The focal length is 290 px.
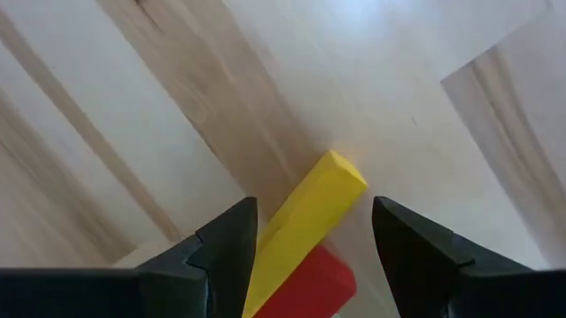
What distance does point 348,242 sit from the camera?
0.422 feet

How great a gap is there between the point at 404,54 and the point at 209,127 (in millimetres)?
82

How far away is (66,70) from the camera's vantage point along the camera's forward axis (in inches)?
4.80

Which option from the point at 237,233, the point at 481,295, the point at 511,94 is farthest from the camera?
the point at 511,94

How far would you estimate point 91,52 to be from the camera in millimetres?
119

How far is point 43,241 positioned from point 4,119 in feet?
0.197

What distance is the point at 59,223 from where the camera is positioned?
0.463ft

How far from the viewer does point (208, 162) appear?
12.6 cm

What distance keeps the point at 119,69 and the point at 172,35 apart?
0.027 meters

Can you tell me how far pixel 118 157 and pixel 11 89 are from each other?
5.3 cm

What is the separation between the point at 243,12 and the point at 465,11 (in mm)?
81

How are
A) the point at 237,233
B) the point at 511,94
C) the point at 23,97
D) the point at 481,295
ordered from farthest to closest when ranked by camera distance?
the point at 23,97 > the point at 511,94 > the point at 237,233 > the point at 481,295

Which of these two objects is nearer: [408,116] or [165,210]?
[408,116]

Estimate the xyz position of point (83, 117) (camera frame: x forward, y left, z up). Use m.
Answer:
(0.126, 0.086, 0.018)

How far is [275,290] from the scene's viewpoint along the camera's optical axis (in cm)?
11.1

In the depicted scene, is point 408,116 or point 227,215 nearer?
point 227,215

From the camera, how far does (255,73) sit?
0.114 metres

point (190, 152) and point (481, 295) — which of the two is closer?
point (481, 295)

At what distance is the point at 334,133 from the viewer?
117mm

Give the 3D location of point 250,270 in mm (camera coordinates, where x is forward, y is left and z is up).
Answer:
(95, 11, -37)

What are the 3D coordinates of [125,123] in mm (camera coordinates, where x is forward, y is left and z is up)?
(125, 67, 15)

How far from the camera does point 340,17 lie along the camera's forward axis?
0.106m

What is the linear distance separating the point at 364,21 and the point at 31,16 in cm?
13.1
